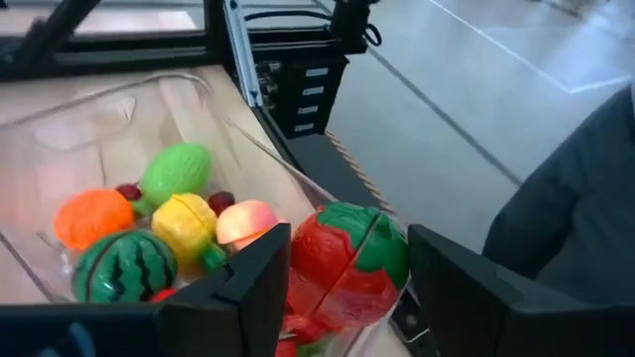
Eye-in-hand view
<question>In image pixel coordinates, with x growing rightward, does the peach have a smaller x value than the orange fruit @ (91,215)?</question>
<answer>no</answer>
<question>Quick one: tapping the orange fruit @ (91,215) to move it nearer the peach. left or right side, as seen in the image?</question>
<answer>left</answer>
